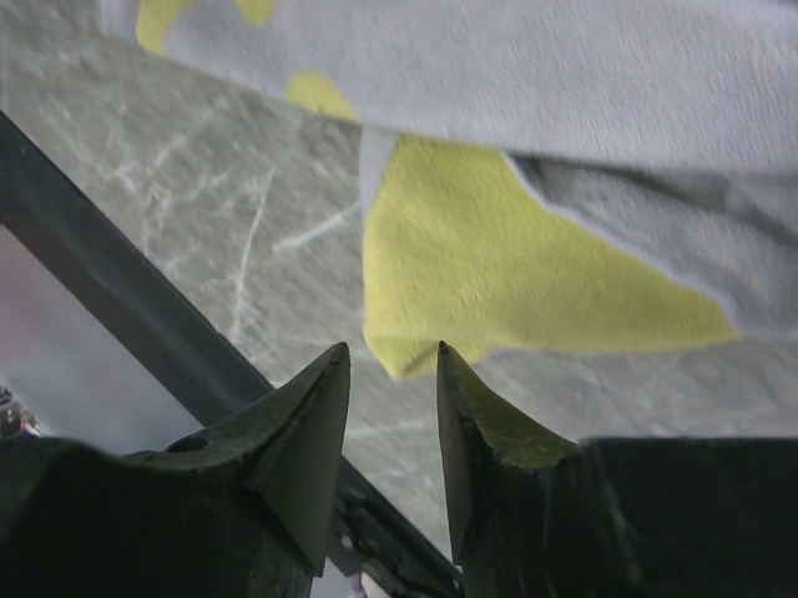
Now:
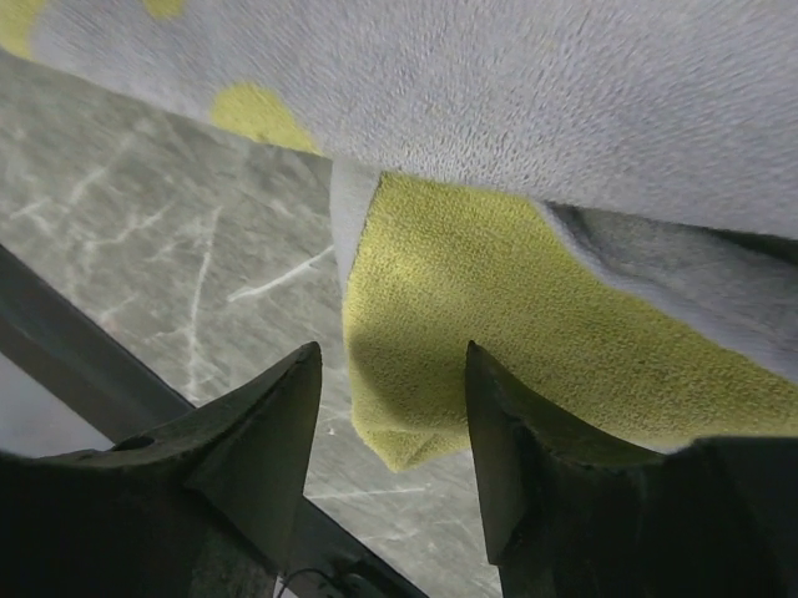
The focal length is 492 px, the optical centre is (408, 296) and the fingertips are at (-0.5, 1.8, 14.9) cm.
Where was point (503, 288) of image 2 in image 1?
[485, 227]
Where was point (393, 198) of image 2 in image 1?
[406, 155]
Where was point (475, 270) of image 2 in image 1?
[464, 214]
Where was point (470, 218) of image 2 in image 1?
[462, 171]
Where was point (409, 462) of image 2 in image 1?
[408, 372]
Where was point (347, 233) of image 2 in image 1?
[370, 187]
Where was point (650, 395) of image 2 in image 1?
[590, 311]
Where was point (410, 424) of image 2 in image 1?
[410, 337]
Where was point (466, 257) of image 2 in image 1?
[458, 203]
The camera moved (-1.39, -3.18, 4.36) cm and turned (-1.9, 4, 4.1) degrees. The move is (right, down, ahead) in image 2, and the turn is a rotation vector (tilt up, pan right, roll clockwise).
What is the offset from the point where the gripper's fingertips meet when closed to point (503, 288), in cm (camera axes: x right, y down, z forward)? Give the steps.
Same point in image 1: (485, 227)
Lens distortion: small
Corrected for the turn = (485, 227) rotated by (1.9, -4, -4.1) degrees = (445, 207)
Shift in y = 207 - 288 = -81 px
Pixels from centre = 207 - 296 = -89 px
Depth = (focal length × move down - pixels from centre × move ahead) / shift = (492 × (-3.18) - (-89) × 4.36) / (-81) = (-1564.56 - (-388.04)) / (-81) = -1176.52 / (-81) = 14.5 cm
Right of the camera = (x - centre x) × depth / focal length = (503 - 408) × 14.5 / 492 = 2.8 cm
Down from the camera = (y - centre y) × depth / focal length = (288 - 296) × 14.5 / 492 = -0.2 cm
From the fingertips = (right, down, depth) - fingertips = (2.8, -0.2, 14.5) - (-0.5, 1.8, 14.9) = (3.3, -2.0, -0.4) cm
Between the fingers? maybe
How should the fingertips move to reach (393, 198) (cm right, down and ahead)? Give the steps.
Same point in image 1: (406, 155)
Lens distortion: small
Corrected for the turn = (406, 155) rotated by (1.9, -4, -4.1) degrees = (361, 138)
Shift in y = 138 - 198 = -60 px
Pixels from centre = 138 - 296 = -158 px
Depth = (focal length × move down - pixels from centre × move ahead) / shift = (492 × (-3.18) - (-158) × 4.36) / (-60) = (-1564.56 - (-688.88)) / (-60) = -875.68 / (-60) = 14.6 cm
Right of the camera = (x - centre x) × depth / focal length = (393 - 408) × 14.6 / 492 = -0.4 cm
Down from the camera = (y - centre y) × depth / focal length = (198 - 296) × 14.6 / 492 = -2.9 cm
From the fingertips = (right, down, depth) - fingertips = (-0.4, -2.9, 14.6) - (-0.5, 1.8, 14.9) = (0.1, -4.7, -0.3) cm
Between the fingers? no
